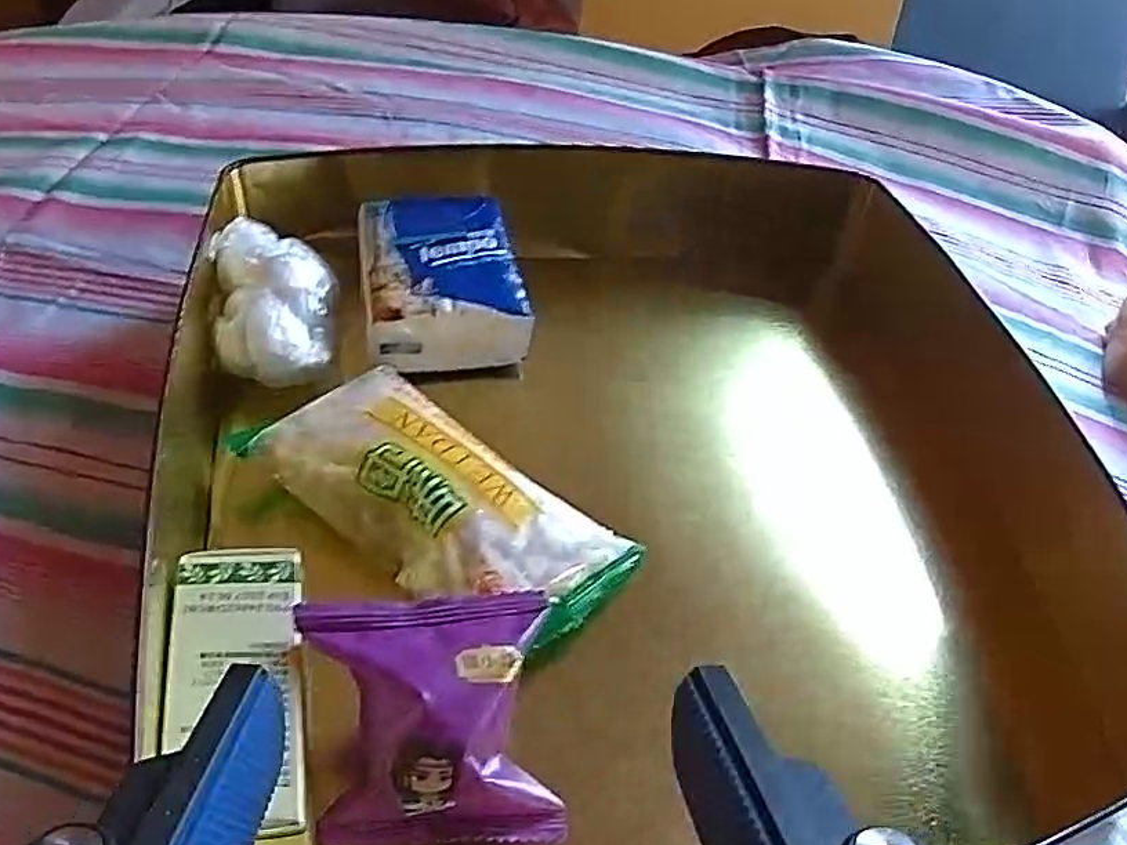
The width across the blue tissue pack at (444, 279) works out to 5.2cm.
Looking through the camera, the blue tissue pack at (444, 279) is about 27.6cm away.
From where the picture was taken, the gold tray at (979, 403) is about 27.6cm away.
